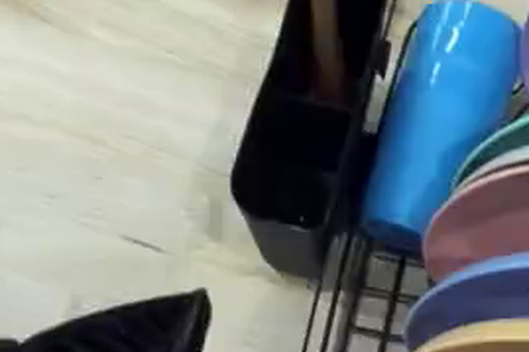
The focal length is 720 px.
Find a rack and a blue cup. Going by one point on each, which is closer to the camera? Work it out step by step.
Rack: pixel (374, 280), depth ~ 48.0 cm
Blue cup: pixel (461, 63), depth ~ 43.5 cm
Compare the depths: 43.5 < 48.0
Closer: blue cup
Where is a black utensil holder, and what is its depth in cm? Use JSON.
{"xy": [303, 156], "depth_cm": 46.9}
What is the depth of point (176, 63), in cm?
52.8
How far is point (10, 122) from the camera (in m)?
0.503
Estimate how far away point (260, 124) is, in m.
0.388
